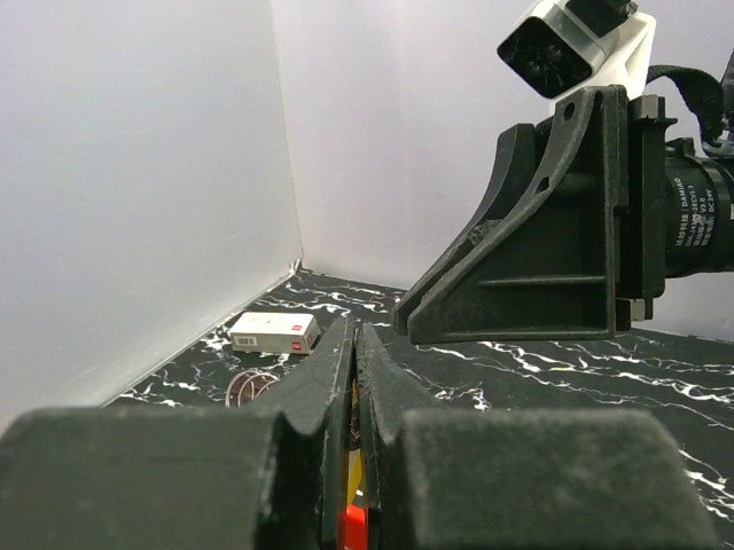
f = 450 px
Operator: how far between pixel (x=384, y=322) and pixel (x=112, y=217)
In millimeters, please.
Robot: 400 millimeters
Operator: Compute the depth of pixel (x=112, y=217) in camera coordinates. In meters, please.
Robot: 0.578 meters
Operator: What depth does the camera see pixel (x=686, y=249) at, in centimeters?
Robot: 19.5 centimeters
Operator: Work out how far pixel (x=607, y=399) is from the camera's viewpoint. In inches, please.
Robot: 19.4 inches
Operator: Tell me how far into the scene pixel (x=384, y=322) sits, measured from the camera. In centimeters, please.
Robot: 68.1 centimeters
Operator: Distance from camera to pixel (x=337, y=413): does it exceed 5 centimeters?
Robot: yes
